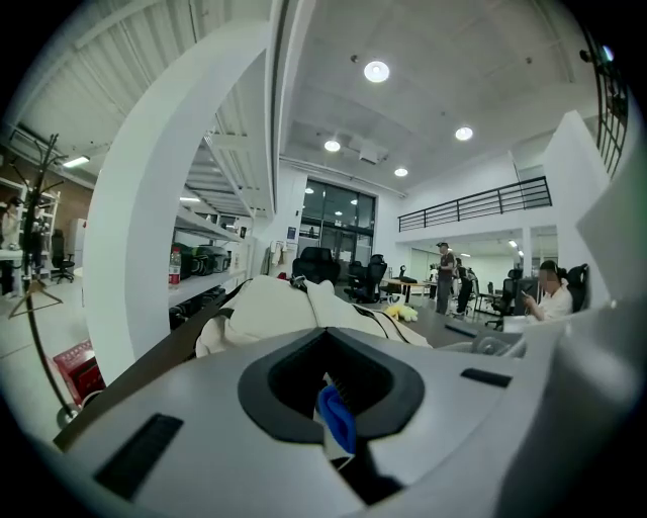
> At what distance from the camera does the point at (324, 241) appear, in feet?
Close to 21 feet.
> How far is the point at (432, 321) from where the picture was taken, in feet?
Approximately 2 feet.
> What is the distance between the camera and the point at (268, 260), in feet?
The point at (268, 260) sits about 18 feet away.
